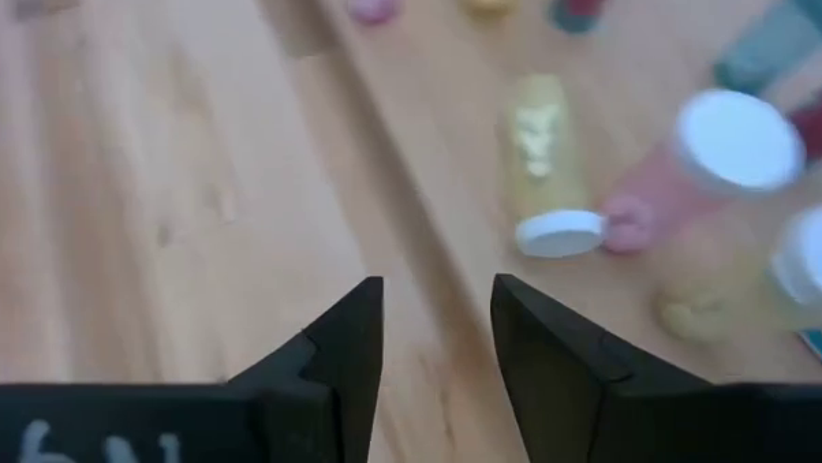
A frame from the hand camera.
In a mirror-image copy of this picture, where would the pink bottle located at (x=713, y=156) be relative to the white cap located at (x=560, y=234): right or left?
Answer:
left
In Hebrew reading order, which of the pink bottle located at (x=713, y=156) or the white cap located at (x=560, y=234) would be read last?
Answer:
the white cap
